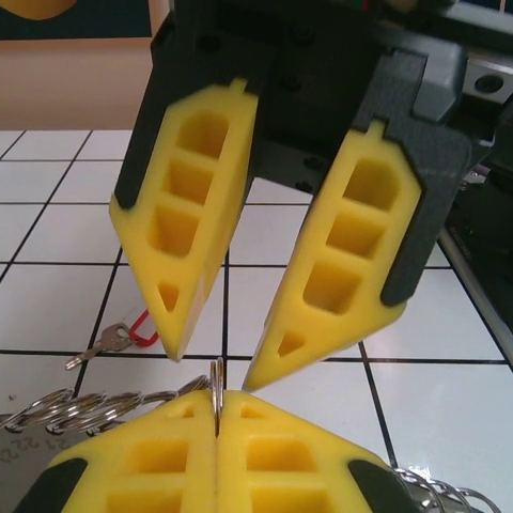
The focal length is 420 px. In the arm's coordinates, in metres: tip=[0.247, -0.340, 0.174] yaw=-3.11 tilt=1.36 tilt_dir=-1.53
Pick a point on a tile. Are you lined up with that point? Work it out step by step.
Tile: pixel (464, 424)
Going straight down, the gripper lands: below the image
Offset right in the image ≈ 0.150 m
Offset up in the image ≈ 0.088 m
Image right, in the arm's axes = (cos(yaw), sin(yaw)) = (cos(-3.11), sin(-3.11)) = (-1.000, -0.032)
Image up, in the arm's axes = (-sin(yaw), cos(yaw)) = (0.032, -1.000)
Move = offset right × image right + offset up × image up = 0.150 × (-1.000, -0.032) + 0.088 × (0.032, -1.000) = (-0.147, -0.093) m
Target = tip + move = (0.247, -0.340) + (-0.147, -0.093) = (0.100, -0.433) m
Length of the move = √((-0.147)² + (-0.093)²) = 0.174 m
Lined up (within 0.02 m)? 0.174 ≥ 0.02, so no
